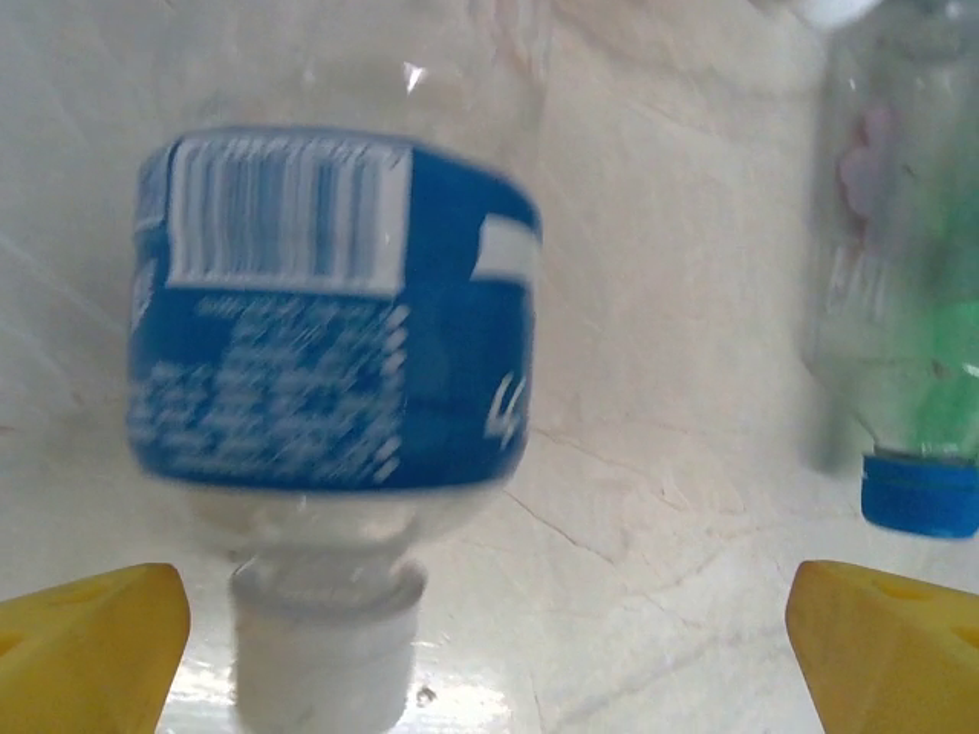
Operator: From the camera's view, which of the two is not the rightmost: the blue cap at (912, 496) or the blue-labelled plastic bottle at (338, 225)? Format: JSON
Robot: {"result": "the blue-labelled plastic bottle"}
Operator: To bring the blue-labelled plastic bottle at (338, 225) horizontally closer to the blue cap at (912, 496), is moving it leftward in the image the wrong way? Format: JSON
Robot: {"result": "yes"}
